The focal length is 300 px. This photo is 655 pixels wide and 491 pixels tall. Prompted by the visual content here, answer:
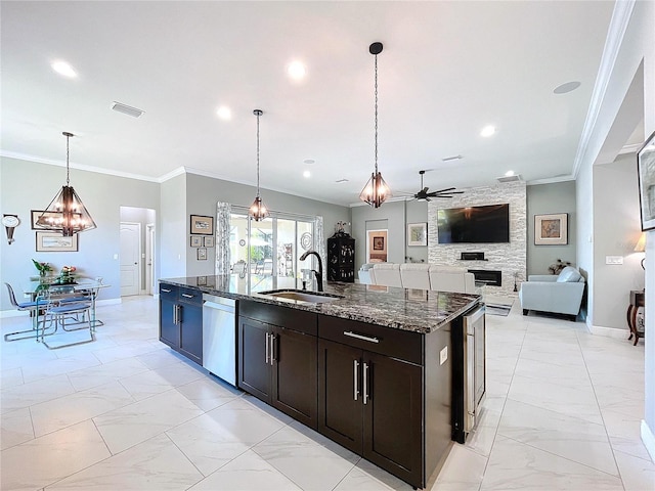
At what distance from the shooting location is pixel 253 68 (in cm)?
281

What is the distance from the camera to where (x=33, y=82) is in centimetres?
307

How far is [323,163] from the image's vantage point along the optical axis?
19.6ft

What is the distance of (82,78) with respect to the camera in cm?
299

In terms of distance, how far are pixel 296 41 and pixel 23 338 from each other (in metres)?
5.41

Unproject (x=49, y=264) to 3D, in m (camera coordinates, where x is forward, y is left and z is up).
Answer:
(5.89, 5.54, -0.38)

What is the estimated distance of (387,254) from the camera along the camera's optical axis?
10195mm

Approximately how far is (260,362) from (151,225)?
7635mm

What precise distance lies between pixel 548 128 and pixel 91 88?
5767 millimetres

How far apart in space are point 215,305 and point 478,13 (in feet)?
10.5

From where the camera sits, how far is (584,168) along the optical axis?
5.25 metres

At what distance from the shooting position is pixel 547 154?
17.8 feet

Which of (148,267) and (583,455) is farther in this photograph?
(148,267)

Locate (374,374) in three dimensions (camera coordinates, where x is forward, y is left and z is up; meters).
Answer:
(1.67, -0.26, -0.73)

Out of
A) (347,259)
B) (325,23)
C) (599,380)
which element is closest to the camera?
(325,23)

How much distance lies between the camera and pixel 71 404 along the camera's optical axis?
2.46m

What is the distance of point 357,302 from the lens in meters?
2.16

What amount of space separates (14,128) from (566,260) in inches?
434

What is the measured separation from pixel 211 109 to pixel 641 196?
4224 millimetres

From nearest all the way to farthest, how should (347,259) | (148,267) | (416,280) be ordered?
(416,280), (148,267), (347,259)

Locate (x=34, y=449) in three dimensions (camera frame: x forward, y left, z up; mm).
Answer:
(1909, 1893, -1318)

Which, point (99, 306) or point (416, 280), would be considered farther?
point (99, 306)
